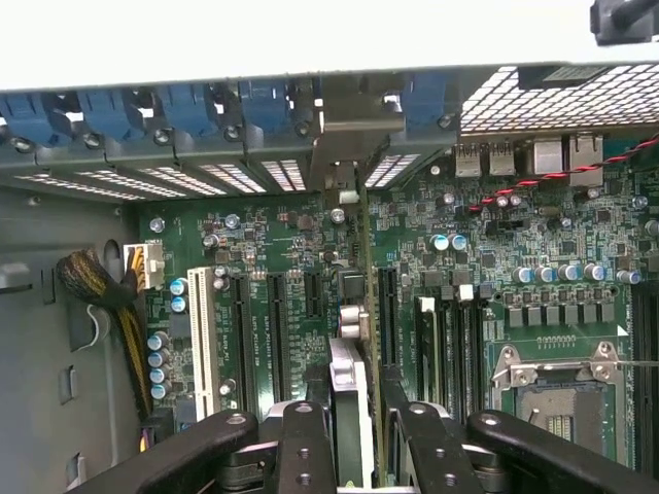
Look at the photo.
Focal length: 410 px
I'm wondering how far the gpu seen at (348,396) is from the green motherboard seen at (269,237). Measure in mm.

about 117 millimetres

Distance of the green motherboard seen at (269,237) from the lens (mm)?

about 226 millimetres

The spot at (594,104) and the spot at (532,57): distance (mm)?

about 101 millimetres

